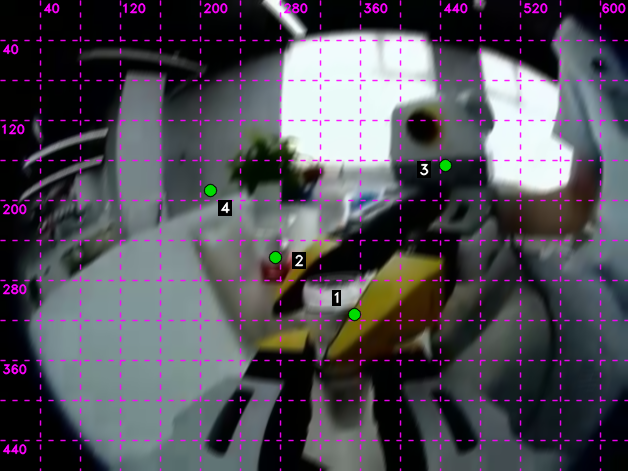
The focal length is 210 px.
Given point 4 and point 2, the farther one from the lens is point 4.
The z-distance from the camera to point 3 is 11.6 centimeters.
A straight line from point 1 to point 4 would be 302.6 centimeters long.
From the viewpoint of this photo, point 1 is 6.4 centimeters away.
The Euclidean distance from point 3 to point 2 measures 15.1 centimeters.
